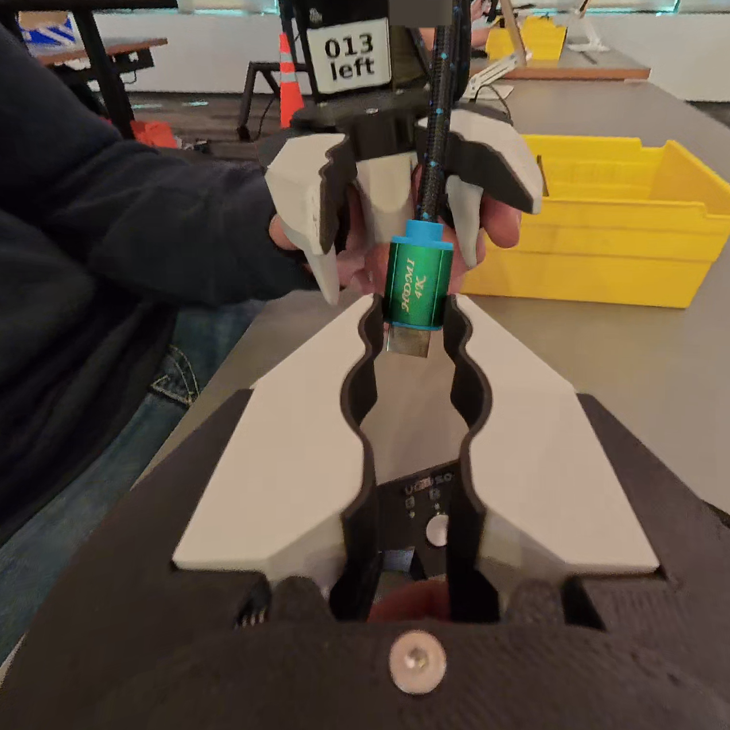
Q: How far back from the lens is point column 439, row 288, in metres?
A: 0.137 metres.
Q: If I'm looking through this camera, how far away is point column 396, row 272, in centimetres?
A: 13.8 centimetres.
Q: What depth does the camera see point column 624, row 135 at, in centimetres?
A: 88.8 centimetres.
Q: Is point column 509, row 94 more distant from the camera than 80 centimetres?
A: Yes.
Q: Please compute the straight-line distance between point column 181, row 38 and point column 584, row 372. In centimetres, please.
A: 536.0 centimetres.
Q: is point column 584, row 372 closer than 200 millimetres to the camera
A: No.
